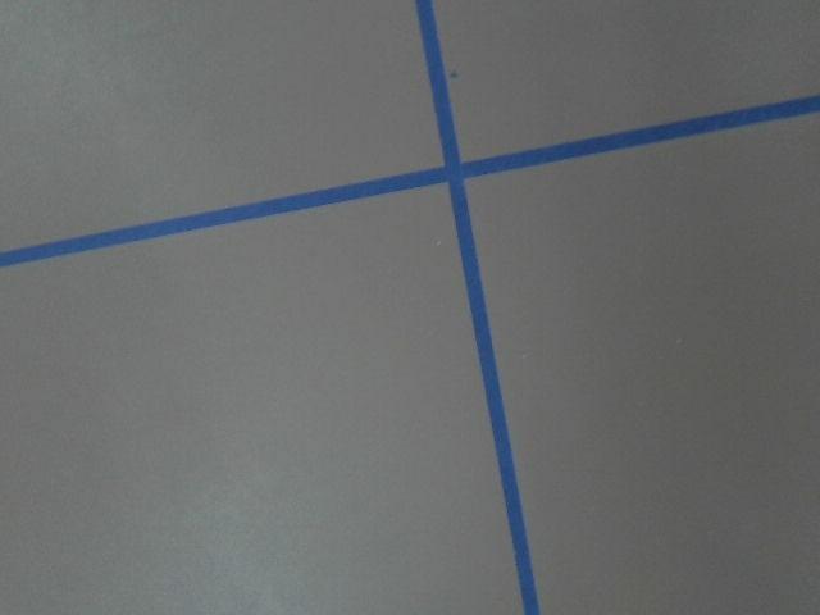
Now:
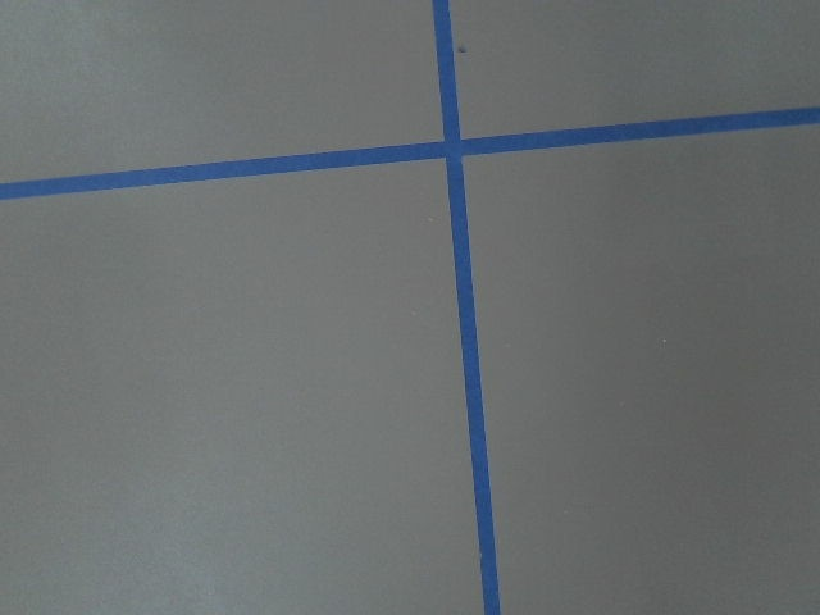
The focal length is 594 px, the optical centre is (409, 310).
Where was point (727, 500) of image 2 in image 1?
[749, 488]
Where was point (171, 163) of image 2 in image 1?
[190, 212]
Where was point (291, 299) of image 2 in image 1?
[314, 329]
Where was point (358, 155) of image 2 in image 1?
[364, 188]
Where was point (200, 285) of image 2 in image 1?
[230, 322]
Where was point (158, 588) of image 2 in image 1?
[222, 597]
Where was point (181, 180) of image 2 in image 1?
[202, 226]
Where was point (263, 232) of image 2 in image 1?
[282, 269]
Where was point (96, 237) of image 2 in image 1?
[131, 287]
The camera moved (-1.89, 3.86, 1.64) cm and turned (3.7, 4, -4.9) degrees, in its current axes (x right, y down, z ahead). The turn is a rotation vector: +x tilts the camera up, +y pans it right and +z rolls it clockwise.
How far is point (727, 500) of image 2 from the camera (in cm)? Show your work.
Match in image 1: (749, 488)
Lens distortion: small
Without the rotation = (749, 488) rotated by (-3.7, -4, 4.9) degrees = (685, 550)
Shift in y = 550 - 500 = 50 px
Pixels from centre = 550 - 310 = 240 px
Depth = (focal length * move down - pixels from centre * move ahead) / shift = (594 * 3.86 - 240 * 1.64) / 50 = (2292.84 - 393.6) / 50 = 1899.24 / 50 = 38.0 cm
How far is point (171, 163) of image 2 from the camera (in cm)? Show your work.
Match in image 1: (190, 212)
Lens distortion: small
Without the rotation = (190, 212) rotated by (-3.7, -4, 4.9) degrees = (152, 228)
Shift in y = 228 - 163 = 65 px
Pixels from centre = 228 - 310 = -82 px
Depth = (focal length * move down - pixels from centre * move ahead) / shift = (594 * 3.86 - (-82) * 1.64) / 65 = (2292.84 - (-134.48)) / 65 = 2427.32 / 65 = 37.3 cm
